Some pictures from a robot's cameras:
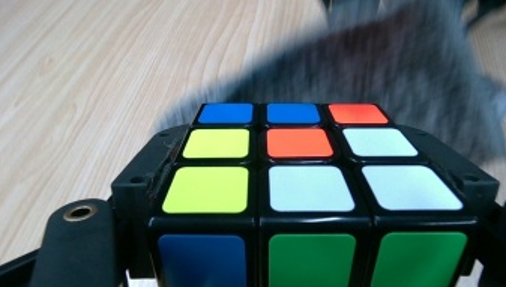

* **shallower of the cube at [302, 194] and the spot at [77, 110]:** the cube at [302, 194]
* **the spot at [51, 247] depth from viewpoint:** 6.1 centimeters
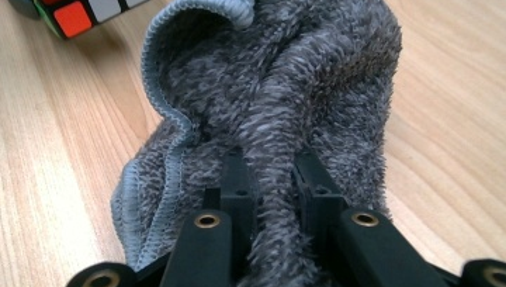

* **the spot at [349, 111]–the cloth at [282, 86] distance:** 3.9 centimeters
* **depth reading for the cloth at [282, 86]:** 9.5 centimeters
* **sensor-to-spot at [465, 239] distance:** 14.5 centimeters
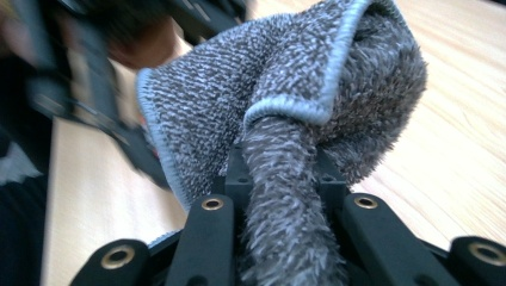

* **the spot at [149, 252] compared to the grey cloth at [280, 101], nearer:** the spot at [149, 252]
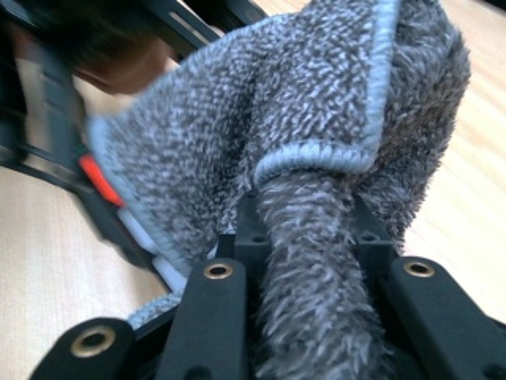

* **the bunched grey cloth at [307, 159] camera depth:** 8.2 centimeters
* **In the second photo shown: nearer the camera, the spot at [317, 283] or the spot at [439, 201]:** the spot at [317, 283]
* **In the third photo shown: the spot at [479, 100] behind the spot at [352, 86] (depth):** 16.3 centimeters
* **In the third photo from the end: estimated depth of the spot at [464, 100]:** 19.7 centimeters
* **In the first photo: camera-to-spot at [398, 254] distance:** 6.3 centimeters
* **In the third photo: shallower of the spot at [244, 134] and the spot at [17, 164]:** the spot at [244, 134]
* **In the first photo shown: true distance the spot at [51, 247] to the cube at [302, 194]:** 4.9 centimeters
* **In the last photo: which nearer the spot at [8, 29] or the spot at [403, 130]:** the spot at [403, 130]
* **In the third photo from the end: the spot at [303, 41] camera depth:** 10.1 centimeters
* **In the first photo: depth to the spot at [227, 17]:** 32.6 centimeters
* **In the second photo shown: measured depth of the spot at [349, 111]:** 12.1 centimeters
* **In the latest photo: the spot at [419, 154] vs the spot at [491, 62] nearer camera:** the spot at [419, 154]
